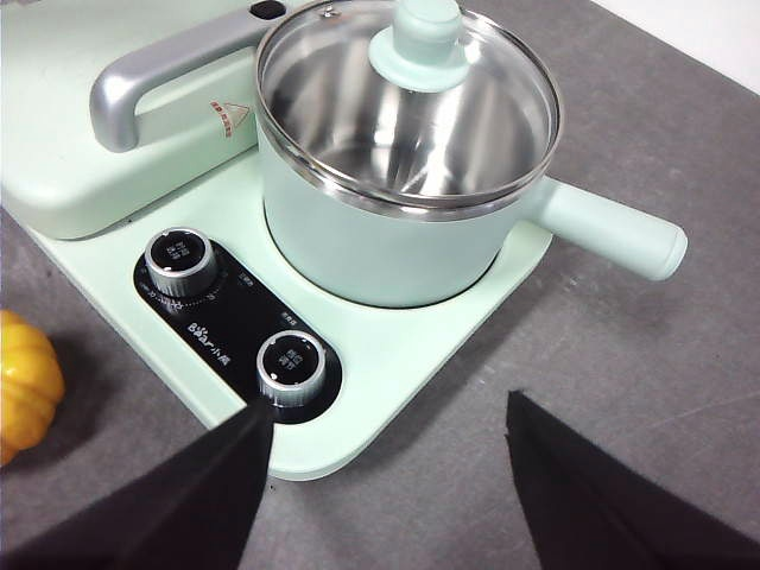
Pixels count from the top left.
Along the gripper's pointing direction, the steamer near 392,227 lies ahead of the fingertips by 0.132 m.
